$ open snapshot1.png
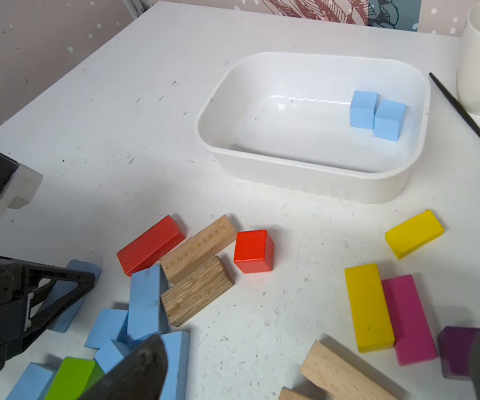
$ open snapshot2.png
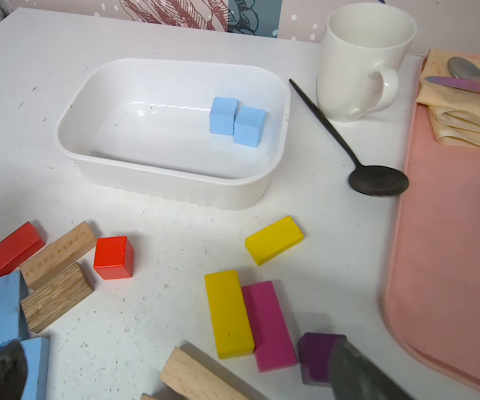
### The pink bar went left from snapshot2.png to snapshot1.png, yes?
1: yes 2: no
2

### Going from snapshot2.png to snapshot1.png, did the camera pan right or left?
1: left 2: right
1

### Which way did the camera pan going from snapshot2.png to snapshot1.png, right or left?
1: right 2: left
2

